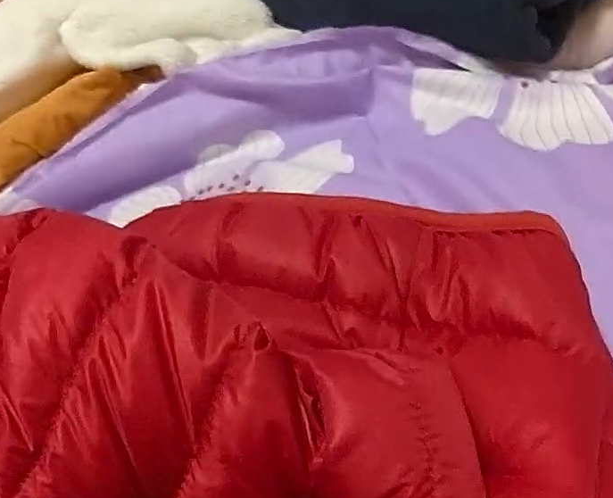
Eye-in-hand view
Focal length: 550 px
Is the spot at pixel (94, 72) less than 10 inches out from the lens?
=> nope
Verify: the spot at pixel (309, 423) has smaller depth from the camera than the spot at pixel (294, 166).
=> yep
Estimate depth: the spot at pixel (585, 56). Use a full sentence.
=> The spot at pixel (585, 56) has a depth from the camera of 15.9 inches.
I need to know: is the spot at pixel (386, 422) nearer the camera than the spot at pixel (38, 125) is?
=> yep
Now find how far the spot at pixel (94, 72) is from the spot at pixel (585, 56). Use a full sentence.
=> The direct distance between the spot at pixel (585, 56) and the spot at pixel (94, 72) works out to 17.1 inches.
